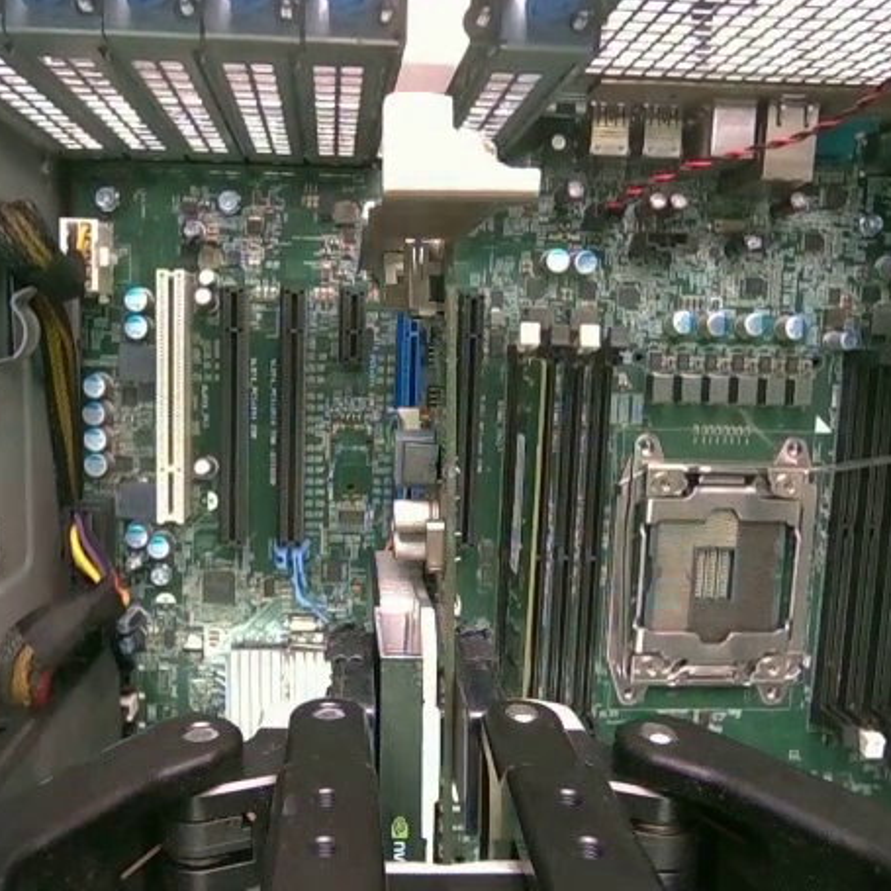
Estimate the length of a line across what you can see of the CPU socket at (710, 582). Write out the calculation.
Physical size ≈ 8.3 cm
Endpoints: (708, 684), (714, 465)
Size in pixels = √((714 - 708)² + (684 - 465)²) = 219 px
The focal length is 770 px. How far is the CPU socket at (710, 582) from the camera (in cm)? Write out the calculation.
Distance = focal length × physical size / size in pixels = 770 × 8.3 / 219 = 29.2 cm
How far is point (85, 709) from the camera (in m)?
0.230
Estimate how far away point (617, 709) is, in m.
0.290
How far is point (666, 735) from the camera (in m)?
0.108
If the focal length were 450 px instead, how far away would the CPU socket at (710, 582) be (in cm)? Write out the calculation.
Distance = focal length × physical size / size in pixels = 450 × 8.3 / 219 = 17.1 cm
